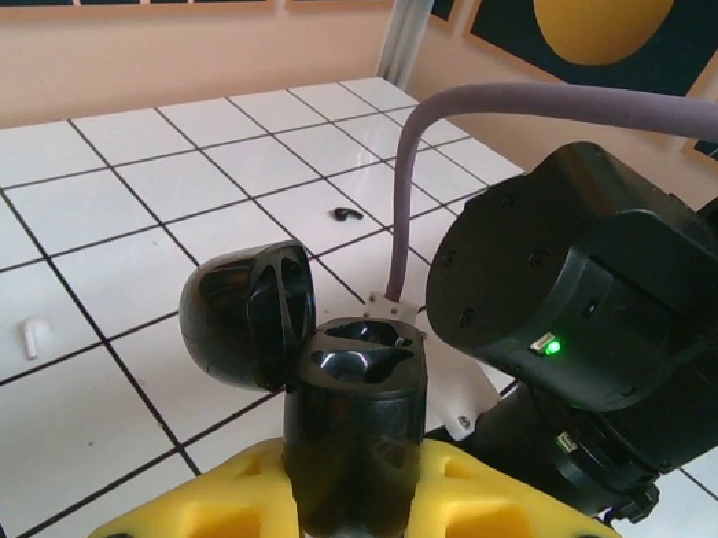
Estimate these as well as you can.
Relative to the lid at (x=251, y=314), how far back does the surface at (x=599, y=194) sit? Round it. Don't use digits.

six centimetres

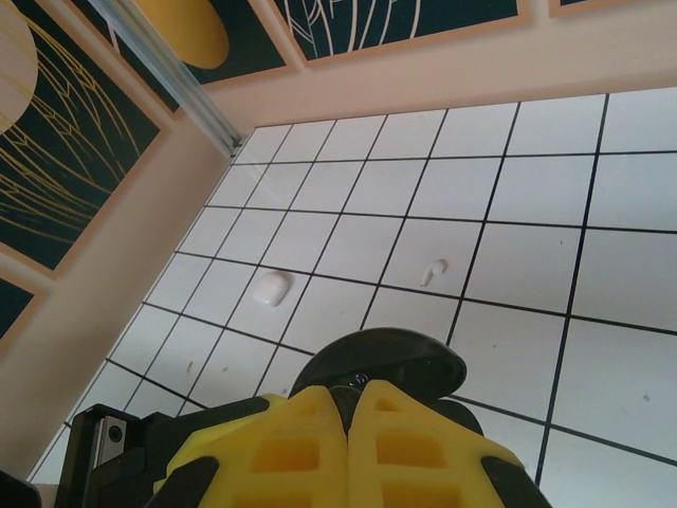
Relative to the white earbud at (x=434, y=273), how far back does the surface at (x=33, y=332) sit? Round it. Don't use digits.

sixteen centimetres

